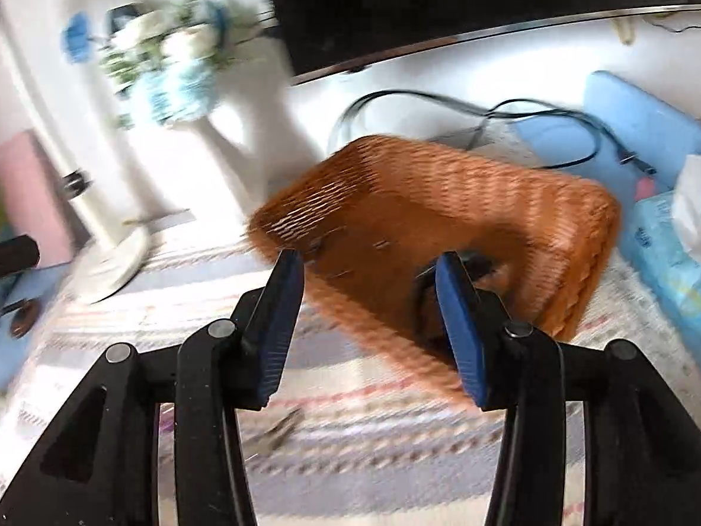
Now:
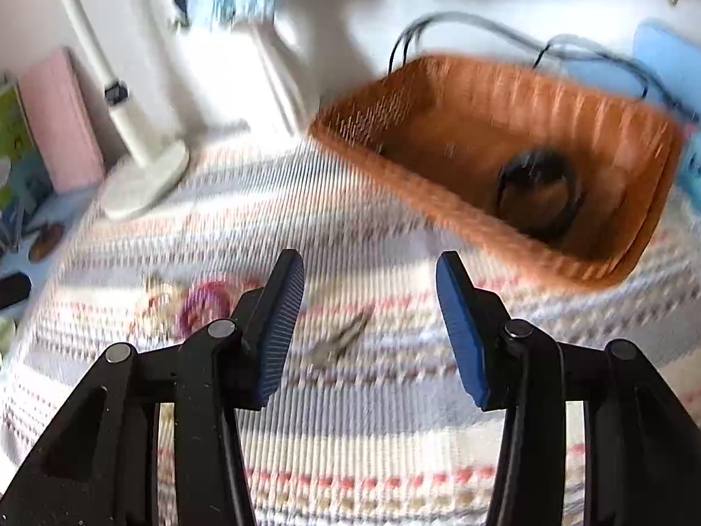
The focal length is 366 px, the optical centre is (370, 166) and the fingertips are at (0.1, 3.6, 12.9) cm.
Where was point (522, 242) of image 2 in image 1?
[426, 363]
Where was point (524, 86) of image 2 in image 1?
[459, 169]
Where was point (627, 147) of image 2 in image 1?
[565, 227]
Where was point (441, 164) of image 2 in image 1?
[375, 260]
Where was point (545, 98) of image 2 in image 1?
[481, 181]
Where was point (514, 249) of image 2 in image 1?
[419, 369]
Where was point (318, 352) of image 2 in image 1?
[258, 442]
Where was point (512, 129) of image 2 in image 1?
[450, 215]
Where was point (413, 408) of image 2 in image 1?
[341, 496]
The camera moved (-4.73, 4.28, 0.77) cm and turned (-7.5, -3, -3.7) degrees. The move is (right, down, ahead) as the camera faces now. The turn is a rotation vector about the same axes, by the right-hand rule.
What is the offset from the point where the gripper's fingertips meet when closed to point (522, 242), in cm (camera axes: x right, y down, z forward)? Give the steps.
Same point in image 1: (426, 363)
Lens distortion: too large to triangulate
Depth by eye ≈ 17.7 cm
Right of the camera ≈ 8.0 cm
Down from the camera ≈ 4.0 cm
Offset = (right, down, depth) − fingertips = (8.0, 4.0, 17.7) − (0.1, 3.6, 12.9) = (7.9, 0.4, 4.8) cm
Is that point where the fingertips would close? no
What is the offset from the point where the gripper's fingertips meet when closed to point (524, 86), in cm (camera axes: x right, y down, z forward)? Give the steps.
Same point in image 1: (459, 169)
Lens distortion: too large to triangulate
Depth by eye ≈ 32.3 cm
Right of the camera ≈ 14.8 cm
Down from the camera ≈ -7.7 cm
Offset = (right, down, depth) − fingertips = (14.8, -7.7, 32.3) − (0.1, 3.6, 12.9) = (14.7, -11.3, 19.4) cm
Is that point where the fingertips would close? no
